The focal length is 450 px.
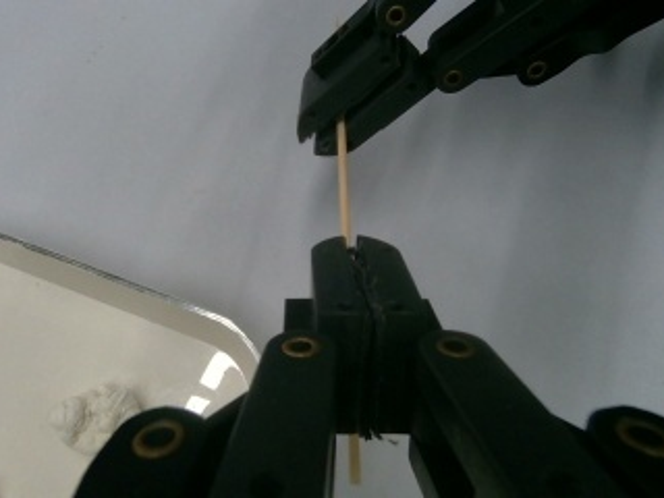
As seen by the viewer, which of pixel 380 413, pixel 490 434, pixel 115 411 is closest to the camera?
pixel 490 434

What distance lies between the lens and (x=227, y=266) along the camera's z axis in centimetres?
16.8

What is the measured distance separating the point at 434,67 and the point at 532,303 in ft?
0.302

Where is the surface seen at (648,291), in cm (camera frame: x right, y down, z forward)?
(11.6, 1.6, 17.2)

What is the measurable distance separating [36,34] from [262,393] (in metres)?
0.225

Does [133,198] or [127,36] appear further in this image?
[127,36]

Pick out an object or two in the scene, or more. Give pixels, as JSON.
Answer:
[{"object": "thin wooden stick", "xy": [343, 181]}]

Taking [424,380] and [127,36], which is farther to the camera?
[127,36]

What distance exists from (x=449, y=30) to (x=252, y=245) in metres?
0.098

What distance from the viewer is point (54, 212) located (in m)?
0.172

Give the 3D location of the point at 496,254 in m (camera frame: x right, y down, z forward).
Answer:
(0.062, 0.002, 0.174)

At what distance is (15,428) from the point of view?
0.469 feet

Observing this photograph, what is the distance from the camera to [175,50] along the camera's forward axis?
0.201m

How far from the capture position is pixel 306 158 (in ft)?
0.606

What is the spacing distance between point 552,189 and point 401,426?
0.459ft

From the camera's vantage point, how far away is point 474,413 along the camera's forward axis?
58 millimetres

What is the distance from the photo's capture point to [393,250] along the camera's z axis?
0.102 meters

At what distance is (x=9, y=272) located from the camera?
160mm
